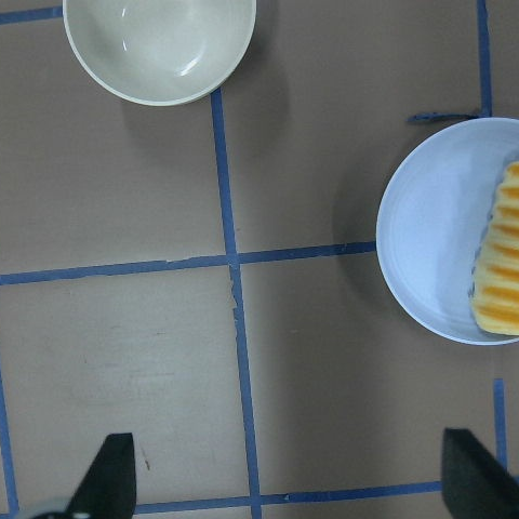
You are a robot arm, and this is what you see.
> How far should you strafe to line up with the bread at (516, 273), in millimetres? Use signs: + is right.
223
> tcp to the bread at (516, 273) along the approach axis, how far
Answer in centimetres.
28
